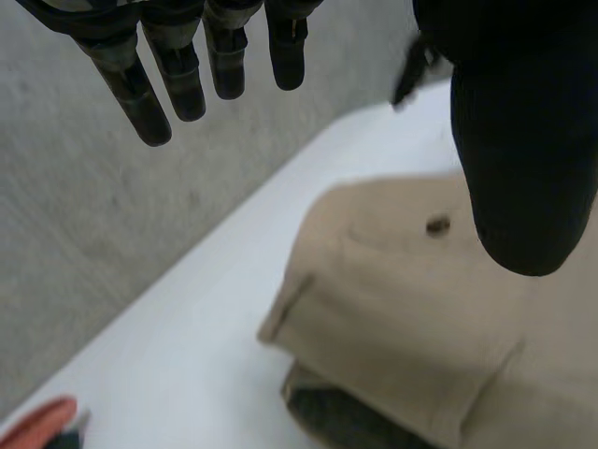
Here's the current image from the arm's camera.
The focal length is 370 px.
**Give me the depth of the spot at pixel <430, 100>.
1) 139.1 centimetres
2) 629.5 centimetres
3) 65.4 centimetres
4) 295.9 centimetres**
3

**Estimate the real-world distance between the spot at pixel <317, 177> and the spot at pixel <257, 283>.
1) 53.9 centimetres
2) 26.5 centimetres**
2

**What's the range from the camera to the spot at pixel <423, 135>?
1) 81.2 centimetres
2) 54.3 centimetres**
2

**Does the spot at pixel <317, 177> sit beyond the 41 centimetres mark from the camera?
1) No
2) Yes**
2

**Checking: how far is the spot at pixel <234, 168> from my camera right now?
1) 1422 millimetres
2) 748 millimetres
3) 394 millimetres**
2

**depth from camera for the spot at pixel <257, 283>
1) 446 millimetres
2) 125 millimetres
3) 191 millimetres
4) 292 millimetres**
1

